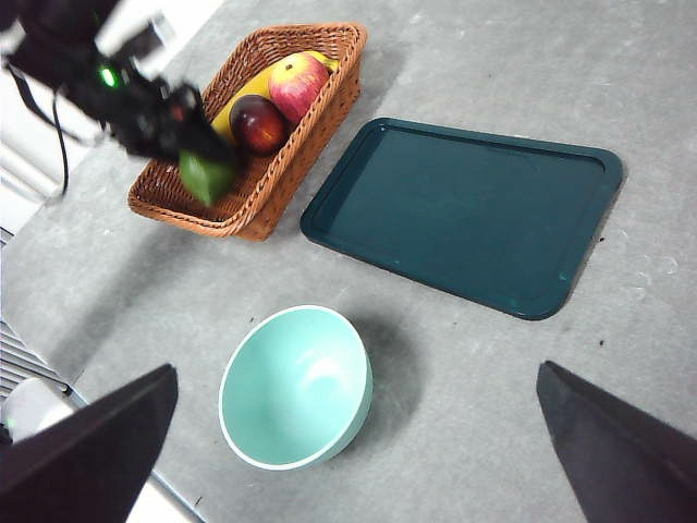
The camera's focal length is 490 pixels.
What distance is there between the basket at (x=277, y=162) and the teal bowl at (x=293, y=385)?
Roughly 21.3 centimeters in a straight line.
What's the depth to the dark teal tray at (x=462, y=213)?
Roughly 43.6 centimeters.
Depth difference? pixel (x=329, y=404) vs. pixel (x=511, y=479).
Roughly 7.4 centimeters farther from the camera.
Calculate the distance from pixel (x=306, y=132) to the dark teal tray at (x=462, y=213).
Approximately 17.6 centimeters.
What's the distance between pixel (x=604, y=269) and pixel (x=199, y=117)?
About 38.3 centimeters, straight-line.
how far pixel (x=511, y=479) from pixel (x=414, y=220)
They're about 22.8 centimeters apart.
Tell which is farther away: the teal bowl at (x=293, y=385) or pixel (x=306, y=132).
My answer is pixel (x=306, y=132).
